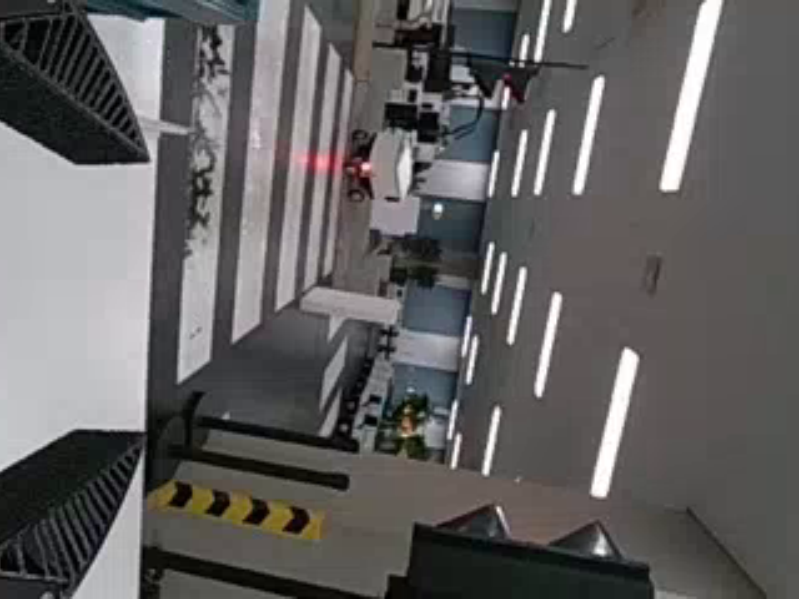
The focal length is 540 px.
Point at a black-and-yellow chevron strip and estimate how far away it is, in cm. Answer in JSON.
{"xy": [273, 517], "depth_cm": 245.8}
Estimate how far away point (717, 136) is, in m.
3.209
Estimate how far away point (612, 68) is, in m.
5.447
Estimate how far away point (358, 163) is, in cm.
643.6
